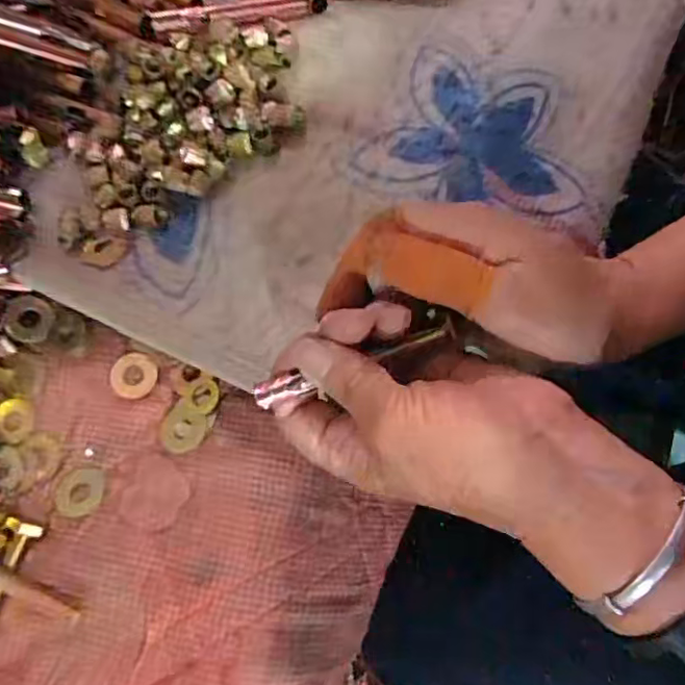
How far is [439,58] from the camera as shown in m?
0.348

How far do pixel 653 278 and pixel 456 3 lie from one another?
221 mm

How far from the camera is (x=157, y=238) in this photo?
0.349 metres

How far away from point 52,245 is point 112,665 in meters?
0.215

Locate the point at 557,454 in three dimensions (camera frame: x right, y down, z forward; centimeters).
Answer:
(7.5, 3.9, 20.2)

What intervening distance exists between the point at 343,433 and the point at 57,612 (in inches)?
6.57

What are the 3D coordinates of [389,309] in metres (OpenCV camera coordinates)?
(0.020, -0.012, 0.242)

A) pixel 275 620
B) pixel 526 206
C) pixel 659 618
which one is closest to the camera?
pixel 659 618

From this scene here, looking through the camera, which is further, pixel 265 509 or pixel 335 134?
pixel 335 134

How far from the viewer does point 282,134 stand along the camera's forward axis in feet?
1.151

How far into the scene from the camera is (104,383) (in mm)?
342

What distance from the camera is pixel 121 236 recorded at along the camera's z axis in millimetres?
353

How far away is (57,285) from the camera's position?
0.344 m

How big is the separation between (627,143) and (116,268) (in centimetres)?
28.6

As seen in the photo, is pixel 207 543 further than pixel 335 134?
No

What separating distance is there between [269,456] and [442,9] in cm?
27.2

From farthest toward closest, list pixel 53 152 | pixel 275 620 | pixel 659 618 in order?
pixel 53 152, pixel 275 620, pixel 659 618

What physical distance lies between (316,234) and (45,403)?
169mm

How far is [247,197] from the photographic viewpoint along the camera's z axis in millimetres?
343

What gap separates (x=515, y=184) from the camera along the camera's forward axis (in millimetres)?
329

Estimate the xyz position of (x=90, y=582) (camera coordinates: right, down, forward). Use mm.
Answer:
(-117, 115, 299)

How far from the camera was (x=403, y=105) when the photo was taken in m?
0.344
